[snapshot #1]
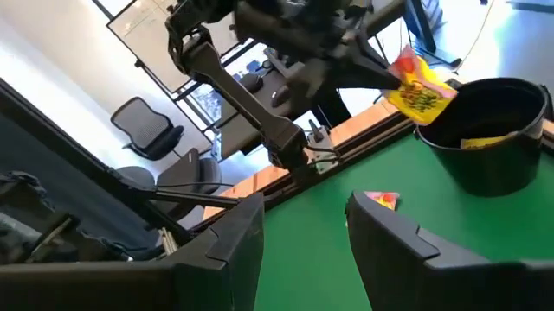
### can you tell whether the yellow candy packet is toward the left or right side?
right

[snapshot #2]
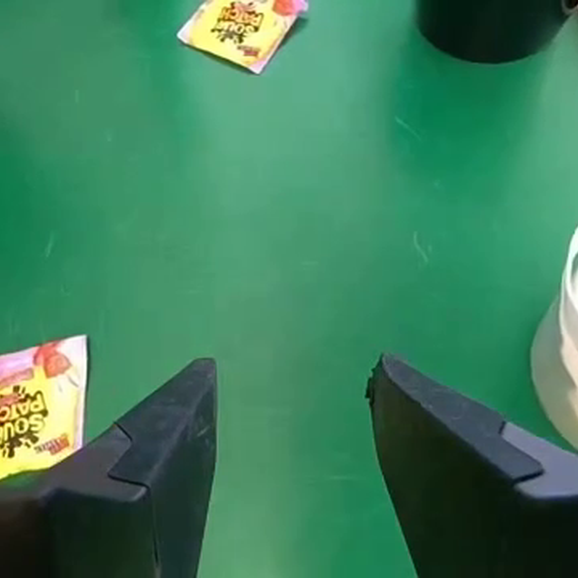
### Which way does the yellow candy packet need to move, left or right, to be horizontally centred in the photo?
right

